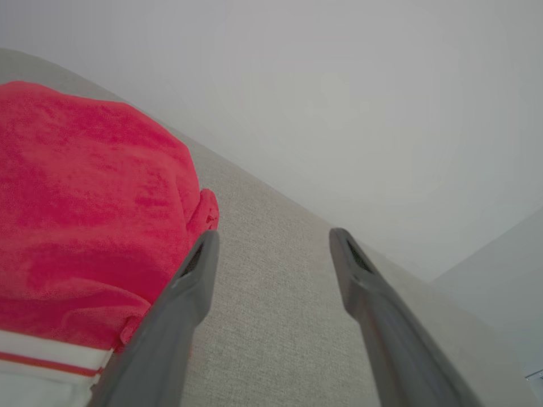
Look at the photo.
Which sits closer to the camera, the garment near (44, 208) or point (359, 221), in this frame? the garment near (44, 208)
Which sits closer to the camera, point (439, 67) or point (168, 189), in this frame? point (168, 189)
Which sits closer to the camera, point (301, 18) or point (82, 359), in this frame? point (82, 359)
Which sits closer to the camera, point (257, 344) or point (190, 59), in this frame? point (257, 344)
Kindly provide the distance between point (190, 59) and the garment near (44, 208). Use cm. about 36.4 centimetres
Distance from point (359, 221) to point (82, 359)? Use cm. about 59.0 centimetres
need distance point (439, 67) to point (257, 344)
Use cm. about 51.1 centimetres
